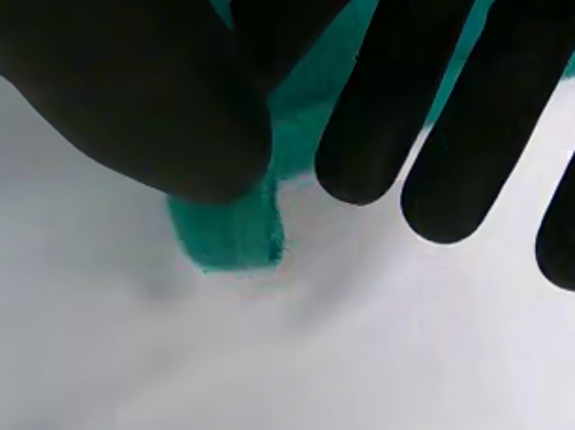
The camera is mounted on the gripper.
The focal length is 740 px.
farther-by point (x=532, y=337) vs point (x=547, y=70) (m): 0.133
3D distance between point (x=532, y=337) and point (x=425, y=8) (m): 0.165
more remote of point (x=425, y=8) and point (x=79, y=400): point (x=79, y=400)
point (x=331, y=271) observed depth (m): 0.217
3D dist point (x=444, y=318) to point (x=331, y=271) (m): 0.046
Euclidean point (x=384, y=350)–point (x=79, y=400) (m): 0.091
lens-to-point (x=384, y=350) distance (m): 0.225
